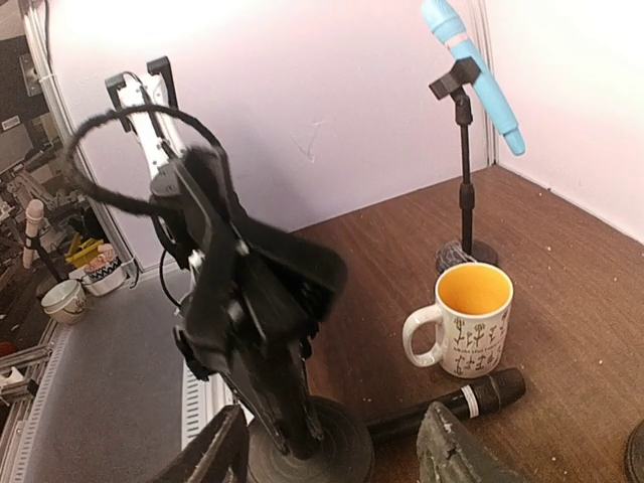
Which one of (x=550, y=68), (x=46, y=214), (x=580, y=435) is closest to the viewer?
(x=580, y=435)

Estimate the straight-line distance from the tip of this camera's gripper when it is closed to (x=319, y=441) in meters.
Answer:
0.17

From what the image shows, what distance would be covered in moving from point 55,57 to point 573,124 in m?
1.12

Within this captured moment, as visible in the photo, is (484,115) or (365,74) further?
(484,115)

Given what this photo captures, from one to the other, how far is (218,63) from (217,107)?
9.4cm

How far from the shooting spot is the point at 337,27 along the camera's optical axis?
647 mm

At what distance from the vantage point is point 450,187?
79.7 cm

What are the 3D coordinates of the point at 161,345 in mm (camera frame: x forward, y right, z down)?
(539, -295, 189)

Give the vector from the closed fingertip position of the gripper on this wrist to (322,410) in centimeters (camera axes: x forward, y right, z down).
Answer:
(15.9, -0.5, 8.3)

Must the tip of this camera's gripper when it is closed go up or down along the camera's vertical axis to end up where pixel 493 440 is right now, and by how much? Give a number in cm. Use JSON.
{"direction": "down", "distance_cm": 16.5}

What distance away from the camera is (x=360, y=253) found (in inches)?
25.73

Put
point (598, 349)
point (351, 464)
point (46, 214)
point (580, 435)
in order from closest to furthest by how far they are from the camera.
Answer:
point (351, 464) → point (580, 435) → point (598, 349) → point (46, 214)

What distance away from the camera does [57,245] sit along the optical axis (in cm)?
103.0

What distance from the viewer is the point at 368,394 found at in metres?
0.39

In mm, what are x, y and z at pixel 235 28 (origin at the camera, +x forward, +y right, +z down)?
(594, -188, -432)

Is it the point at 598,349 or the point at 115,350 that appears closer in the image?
the point at 598,349

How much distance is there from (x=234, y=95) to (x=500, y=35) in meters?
0.66

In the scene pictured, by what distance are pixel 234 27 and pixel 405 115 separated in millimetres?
445

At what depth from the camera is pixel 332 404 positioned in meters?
0.26

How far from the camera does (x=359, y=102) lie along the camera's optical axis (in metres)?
0.74

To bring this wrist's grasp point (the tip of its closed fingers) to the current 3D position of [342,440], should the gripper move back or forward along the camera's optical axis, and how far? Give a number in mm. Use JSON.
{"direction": "forward", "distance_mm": 138}

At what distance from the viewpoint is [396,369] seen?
416mm

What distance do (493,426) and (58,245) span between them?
142.3 centimetres

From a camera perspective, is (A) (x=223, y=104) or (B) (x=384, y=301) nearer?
(B) (x=384, y=301)

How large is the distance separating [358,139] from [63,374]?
83.5cm

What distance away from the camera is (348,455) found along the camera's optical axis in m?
0.22

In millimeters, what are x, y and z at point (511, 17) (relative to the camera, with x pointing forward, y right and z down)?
(611, 439, -527)
